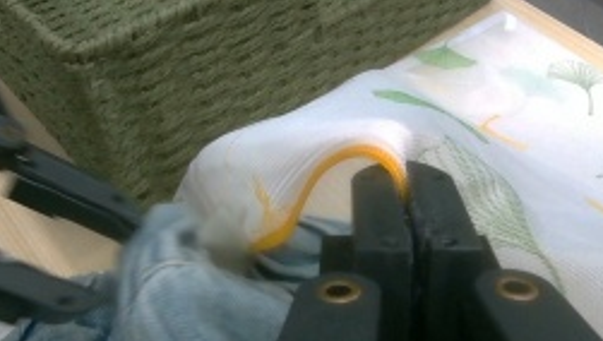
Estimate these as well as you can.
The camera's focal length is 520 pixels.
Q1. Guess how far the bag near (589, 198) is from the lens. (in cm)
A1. ~32.3 centimeters

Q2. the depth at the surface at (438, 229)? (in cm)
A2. ~8.4 centimeters

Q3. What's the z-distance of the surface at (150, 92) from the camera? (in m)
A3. ~0.261 meters

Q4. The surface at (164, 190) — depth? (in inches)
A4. ~12.2 inches

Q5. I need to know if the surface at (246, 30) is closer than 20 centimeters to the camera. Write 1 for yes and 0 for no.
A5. 0

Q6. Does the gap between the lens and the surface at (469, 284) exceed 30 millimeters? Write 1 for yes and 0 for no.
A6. 1

